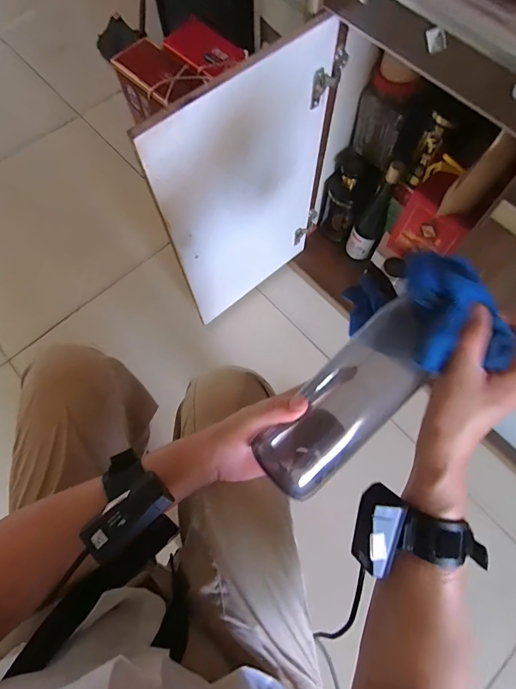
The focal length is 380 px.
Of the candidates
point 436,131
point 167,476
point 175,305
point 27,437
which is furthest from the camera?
point 175,305

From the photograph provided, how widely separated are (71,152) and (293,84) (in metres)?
1.110

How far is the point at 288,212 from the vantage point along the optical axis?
83.3cm

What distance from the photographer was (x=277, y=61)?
50.1 centimetres

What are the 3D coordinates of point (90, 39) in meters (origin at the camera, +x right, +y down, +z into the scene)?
(-0.707, -1.287, 1.585)

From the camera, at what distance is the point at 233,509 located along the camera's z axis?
1.259ft

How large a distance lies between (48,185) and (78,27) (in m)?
0.781

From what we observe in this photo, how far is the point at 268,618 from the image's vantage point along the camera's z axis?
373 millimetres

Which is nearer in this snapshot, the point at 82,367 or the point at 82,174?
the point at 82,367

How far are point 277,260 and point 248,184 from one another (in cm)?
31.8

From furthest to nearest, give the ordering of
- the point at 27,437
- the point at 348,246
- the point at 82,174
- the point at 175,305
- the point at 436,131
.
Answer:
the point at 82,174 → the point at 175,305 → the point at 348,246 → the point at 436,131 → the point at 27,437

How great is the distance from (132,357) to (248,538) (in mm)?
880

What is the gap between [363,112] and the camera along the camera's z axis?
0.767m

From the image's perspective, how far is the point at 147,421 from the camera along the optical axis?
519mm

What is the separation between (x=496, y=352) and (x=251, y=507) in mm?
265

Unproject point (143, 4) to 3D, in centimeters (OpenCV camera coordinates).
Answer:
(-39.2, -116.4, 128.8)

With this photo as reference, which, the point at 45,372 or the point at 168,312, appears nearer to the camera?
the point at 45,372

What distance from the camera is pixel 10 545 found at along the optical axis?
0.964ft

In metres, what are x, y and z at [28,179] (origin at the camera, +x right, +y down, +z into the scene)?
(-0.816, -0.584, 1.334)

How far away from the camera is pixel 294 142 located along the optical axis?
0.663 m

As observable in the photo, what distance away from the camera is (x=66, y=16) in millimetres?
1586

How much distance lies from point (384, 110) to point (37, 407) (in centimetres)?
78.5
